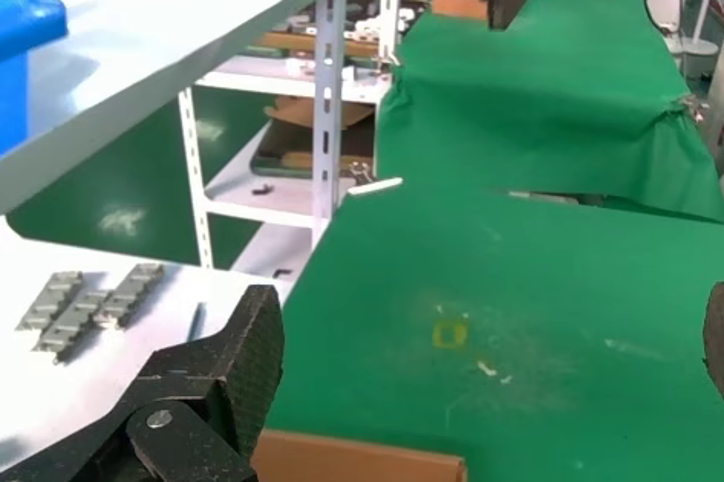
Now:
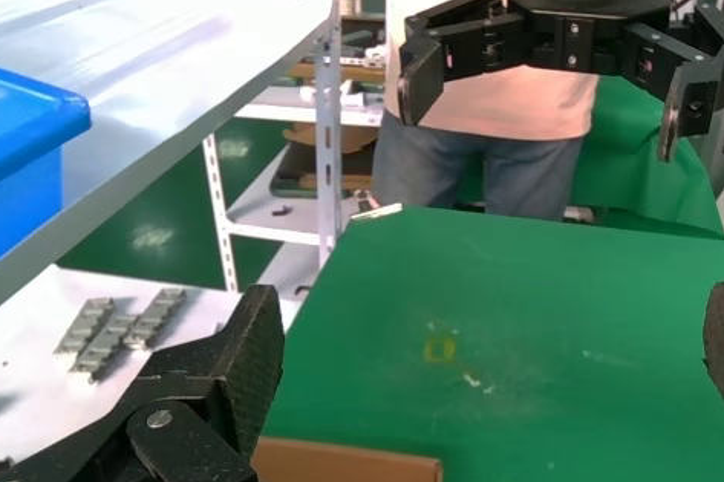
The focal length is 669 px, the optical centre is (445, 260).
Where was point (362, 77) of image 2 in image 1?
[351, 51]
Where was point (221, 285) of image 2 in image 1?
[196, 262]
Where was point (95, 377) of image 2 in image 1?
[61, 357]
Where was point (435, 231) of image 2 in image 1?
[440, 208]
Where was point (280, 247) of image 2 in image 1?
[259, 227]
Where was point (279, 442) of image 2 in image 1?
[278, 435]
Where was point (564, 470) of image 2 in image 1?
[594, 470]
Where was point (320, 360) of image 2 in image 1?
[318, 343]
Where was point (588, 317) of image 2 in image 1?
[609, 303]
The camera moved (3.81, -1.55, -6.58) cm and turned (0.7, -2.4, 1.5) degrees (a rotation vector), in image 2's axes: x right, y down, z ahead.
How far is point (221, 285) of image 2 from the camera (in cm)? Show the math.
In image 1: (196, 262)
Lens distortion: small
With the camera's turn undone = (196, 262) rotated by (-0.7, 2.4, -1.5) degrees = (228, 276)
Disparity in y = 276 - 285 = -9 px, too small to triangulate
Depth by eye: about 203.4 cm
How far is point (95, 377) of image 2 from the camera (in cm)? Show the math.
In image 1: (61, 357)
Lens distortion: small
With the camera's turn undone = (61, 357) rotated by (-0.7, 2.4, -1.5) degrees = (99, 373)
Disparity in x = 99 - 95 = 4 px, too small to triangulate
Depth by eye: about 79.0 cm
